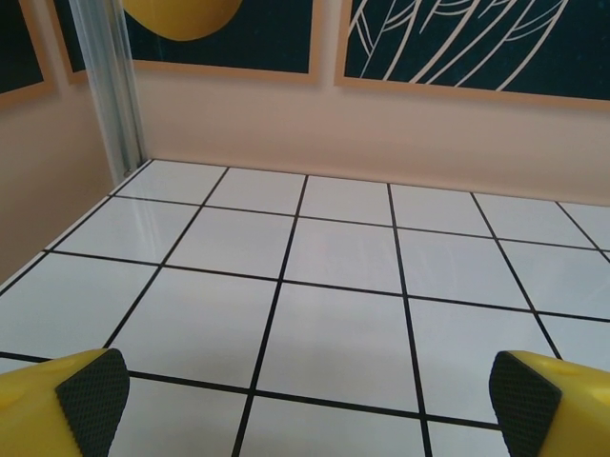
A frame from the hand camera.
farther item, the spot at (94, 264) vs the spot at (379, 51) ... the spot at (379, 51)
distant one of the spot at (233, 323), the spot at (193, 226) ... the spot at (193, 226)
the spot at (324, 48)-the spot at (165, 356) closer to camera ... the spot at (165, 356)
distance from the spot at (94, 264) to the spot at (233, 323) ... 14cm
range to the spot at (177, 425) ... 20cm
